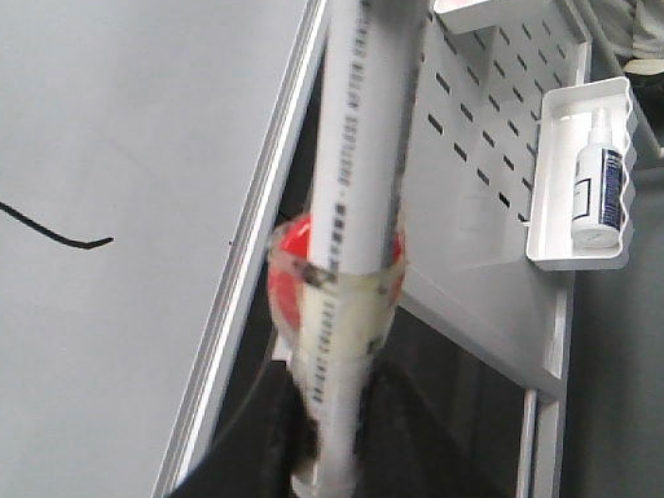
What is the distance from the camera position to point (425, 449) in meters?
0.084

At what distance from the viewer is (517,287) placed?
58.5 centimetres

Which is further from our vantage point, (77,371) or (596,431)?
(596,431)

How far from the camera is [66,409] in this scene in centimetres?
24.6

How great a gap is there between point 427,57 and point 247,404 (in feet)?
1.451

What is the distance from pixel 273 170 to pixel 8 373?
0.159 m

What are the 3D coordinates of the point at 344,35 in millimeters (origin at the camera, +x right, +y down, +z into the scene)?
(2, -28, 83)

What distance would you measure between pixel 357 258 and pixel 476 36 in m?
0.514

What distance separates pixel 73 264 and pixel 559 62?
0.635 meters

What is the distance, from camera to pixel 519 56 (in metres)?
0.636

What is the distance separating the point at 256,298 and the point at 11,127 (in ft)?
0.454

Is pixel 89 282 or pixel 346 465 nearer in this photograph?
pixel 346 465

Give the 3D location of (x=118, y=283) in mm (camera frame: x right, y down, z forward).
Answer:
(-88, 14, 266)

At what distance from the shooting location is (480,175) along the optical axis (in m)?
0.549

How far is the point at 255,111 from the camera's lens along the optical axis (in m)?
0.334

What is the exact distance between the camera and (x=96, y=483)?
25.4 centimetres

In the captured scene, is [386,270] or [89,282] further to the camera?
[89,282]

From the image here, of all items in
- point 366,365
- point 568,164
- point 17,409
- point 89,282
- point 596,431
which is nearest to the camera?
point 366,365

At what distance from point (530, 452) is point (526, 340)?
0.316 ft

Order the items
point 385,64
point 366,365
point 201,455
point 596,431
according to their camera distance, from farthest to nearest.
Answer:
1. point 596,431
2. point 201,455
3. point 366,365
4. point 385,64

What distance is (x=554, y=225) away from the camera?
0.603 meters

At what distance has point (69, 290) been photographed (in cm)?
24.9

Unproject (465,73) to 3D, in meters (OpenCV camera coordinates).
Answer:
(0.114, -0.150, 0.541)
